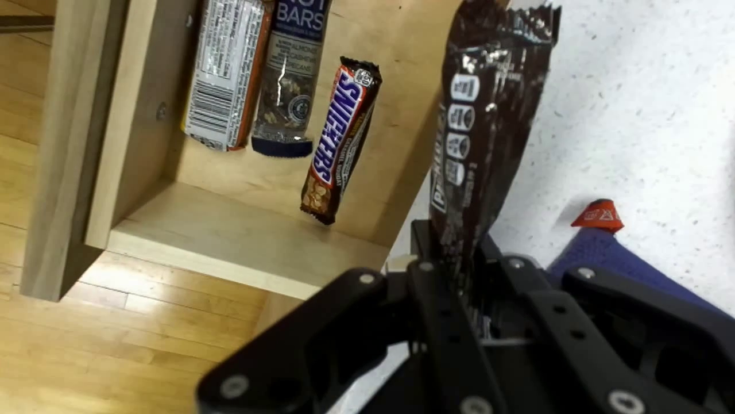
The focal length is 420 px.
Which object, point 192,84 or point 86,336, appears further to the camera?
point 86,336

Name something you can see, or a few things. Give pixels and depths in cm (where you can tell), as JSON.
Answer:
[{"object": "candy bar", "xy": [343, 141], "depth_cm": 29.4}, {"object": "silver-and-orange packet", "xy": [224, 75], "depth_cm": 27.6}, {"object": "clear-and-navy packet", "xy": [290, 81]}, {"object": "dark brown wrapped bar", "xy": [488, 121], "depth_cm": 11.3}]

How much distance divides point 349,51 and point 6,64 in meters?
0.989

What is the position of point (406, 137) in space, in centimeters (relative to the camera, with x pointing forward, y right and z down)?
(33.7, 2.8, -5.2)

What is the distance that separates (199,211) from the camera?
1.001ft

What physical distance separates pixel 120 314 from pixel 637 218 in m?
1.322

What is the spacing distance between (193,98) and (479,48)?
22.9cm

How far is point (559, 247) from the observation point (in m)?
0.208

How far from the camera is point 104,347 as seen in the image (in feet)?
3.996

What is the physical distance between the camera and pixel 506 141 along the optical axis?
11.7 centimetres

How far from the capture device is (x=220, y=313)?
4.007ft

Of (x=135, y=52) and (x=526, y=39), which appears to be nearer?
(x=526, y=39)

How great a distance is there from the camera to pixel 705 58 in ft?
0.581

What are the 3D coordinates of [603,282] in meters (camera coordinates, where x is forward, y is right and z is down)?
(0.116, 0.064, 0.022)

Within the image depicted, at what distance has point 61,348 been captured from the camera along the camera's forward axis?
120.2cm

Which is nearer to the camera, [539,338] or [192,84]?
[539,338]

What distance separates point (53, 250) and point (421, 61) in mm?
263

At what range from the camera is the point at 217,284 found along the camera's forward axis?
1181 mm
